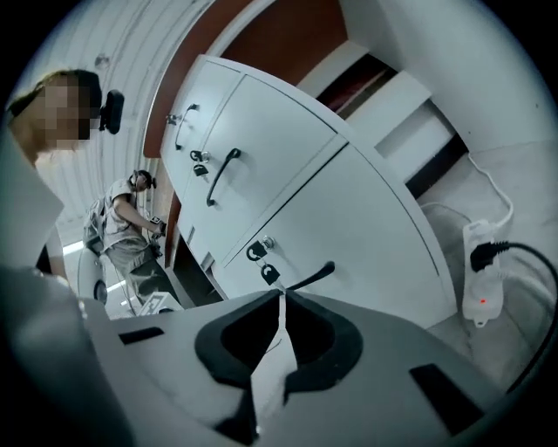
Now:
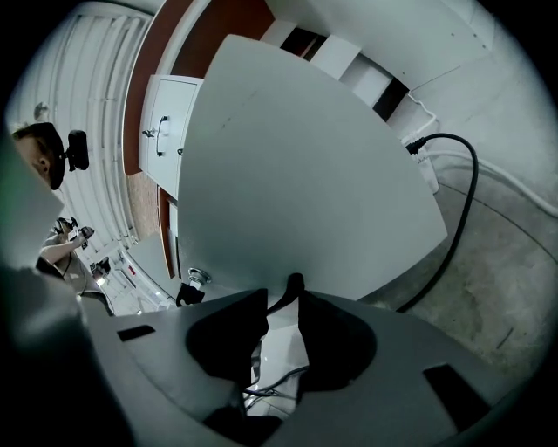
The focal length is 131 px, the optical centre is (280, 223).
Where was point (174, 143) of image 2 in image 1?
[195, 140]
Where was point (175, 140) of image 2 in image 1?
[197, 136]
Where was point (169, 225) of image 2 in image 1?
[177, 222]
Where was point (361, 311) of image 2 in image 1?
on the gripper
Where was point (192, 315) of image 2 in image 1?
on the gripper
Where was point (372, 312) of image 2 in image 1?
on the gripper
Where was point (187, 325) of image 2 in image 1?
on the gripper
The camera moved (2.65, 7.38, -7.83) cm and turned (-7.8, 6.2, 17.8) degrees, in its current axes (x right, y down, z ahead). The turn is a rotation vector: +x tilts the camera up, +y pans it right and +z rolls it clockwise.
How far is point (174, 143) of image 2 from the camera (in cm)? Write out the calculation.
Match in image 1: (195, 140)
Lens distortion: too large to triangulate
Depth ≈ 24.7 cm
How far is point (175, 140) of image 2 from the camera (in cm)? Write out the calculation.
Match in image 1: (197, 136)
Lens distortion: too large to triangulate
Depth ≈ 24.2 cm
